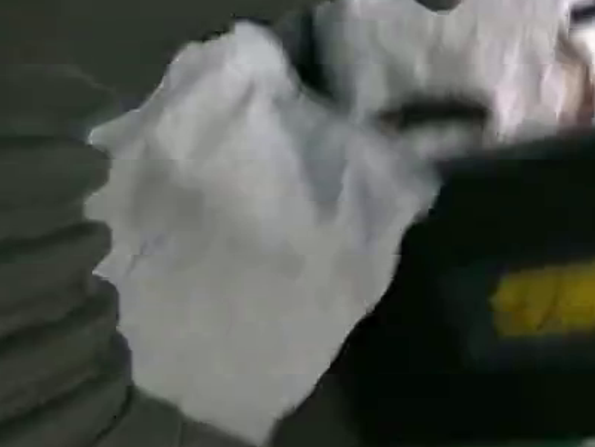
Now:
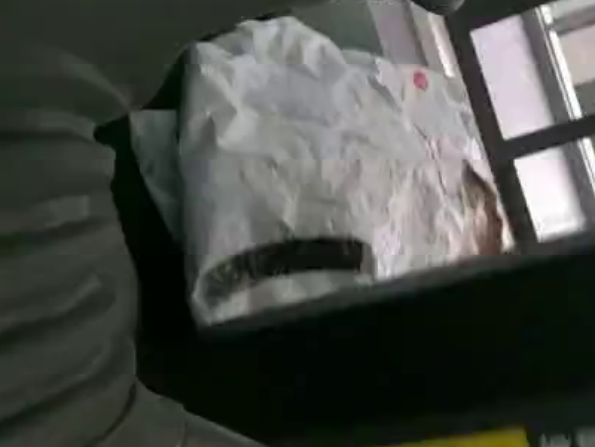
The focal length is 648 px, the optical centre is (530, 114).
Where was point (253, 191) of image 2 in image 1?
[388, 46]
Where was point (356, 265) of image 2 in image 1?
[482, 116]
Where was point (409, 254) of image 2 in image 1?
[524, 108]
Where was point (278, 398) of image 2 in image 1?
[461, 225]
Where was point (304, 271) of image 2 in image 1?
[439, 122]
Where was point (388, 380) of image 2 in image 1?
[570, 207]
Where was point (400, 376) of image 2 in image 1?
[582, 203]
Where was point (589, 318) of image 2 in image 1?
out of view
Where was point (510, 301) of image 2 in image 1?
out of view
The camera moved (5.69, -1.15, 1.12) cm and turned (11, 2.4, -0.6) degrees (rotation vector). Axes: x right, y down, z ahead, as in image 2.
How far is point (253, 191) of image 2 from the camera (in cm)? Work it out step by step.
In image 1: (388, 46)
Lens distortion: small
Corrected for the turn = (388, 46) rotated by (-11, -2.4, 0.6) degrees = (360, 169)
Parallax in x = 360 - 253 = 107 px
Pixels from centre = 360 - 530 = -170 px
Depth = (focal length · move right - pixels from centre · move ahead) / parallax = (648 · 5.69 - (-170) · 1.12) / 107 = (3687.12 - (-190.4)) / 107 = 3877.52 / 107 = 36.2 cm
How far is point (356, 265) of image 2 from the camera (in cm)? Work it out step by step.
In image 1: (482, 116)
Lens distortion: small
Corrected for the turn = (482, 116) rotated by (-11, -2.4, 0.6) degrees = (453, 242)
Parallax in x = 453 - 356 = 97 px
Pixels from centre = 453 - 530 = -77 px
Depth = (focal length · move right - pixels from centre · move ahead) / parallax = (648 · 5.69 - (-77) · 1.12) / 97 = (3687.12 - (-86.24)) / 97 = 3773.36 / 97 = 38.9 cm
